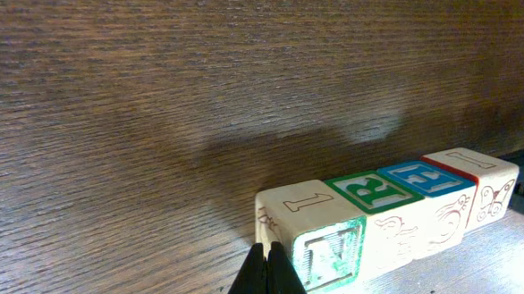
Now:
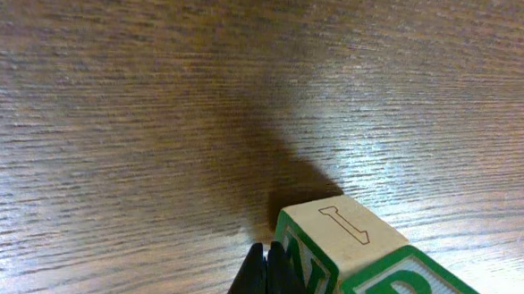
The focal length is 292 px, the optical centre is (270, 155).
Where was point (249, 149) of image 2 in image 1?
[125, 182]
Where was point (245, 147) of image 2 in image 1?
[119, 182]
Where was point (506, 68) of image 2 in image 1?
[379, 57]
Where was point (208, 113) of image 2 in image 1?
[68, 157]
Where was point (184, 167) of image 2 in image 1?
[58, 212]
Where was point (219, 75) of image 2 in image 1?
[66, 120]
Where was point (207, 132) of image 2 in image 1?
[72, 175]
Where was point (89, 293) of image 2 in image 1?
out of view
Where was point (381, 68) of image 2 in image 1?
[243, 81]
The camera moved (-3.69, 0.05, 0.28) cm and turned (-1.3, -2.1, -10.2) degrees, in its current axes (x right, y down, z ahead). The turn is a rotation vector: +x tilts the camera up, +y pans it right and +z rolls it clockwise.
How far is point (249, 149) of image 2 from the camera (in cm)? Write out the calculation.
Match in image 1: (125, 182)
Lens distortion: small
Without the rotation = (125, 182) rotated by (1.3, 2.1, 10.2) degrees = (136, 150)
Shift in x = 136 − 249 = -113 px
Pixels from centre = 136 − 270 = -134 px
Depth = (focal length × move right − pixels from centre × move ahead) ÷ shift = (292 × (-3.69) − (-134) × 0.28) ÷ (-113) = (-1077.48 − (-37.52)) ÷ (-113) = -1039.96 ÷ (-113) = 9.2 cm
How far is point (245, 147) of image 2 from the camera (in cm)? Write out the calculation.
Match in image 1: (119, 182)
Lens distortion: small
Without the rotation = (119, 182) rotated by (1.3, 2.1, 10.2) degrees = (131, 149)
Shift in x = 131 − 245 = -114 px
Pixels from centre = 131 − 270 = -139 px
Depth = (focal length × move right − pixels from centre × move ahead) ÷ shift = (292 × (-3.69) − (-139) × 0.28) ÷ (-114) = (-1077.48 − (-38.92)) ÷ (-114) = -1038.56 ÷ (-114) = 9.1 cm
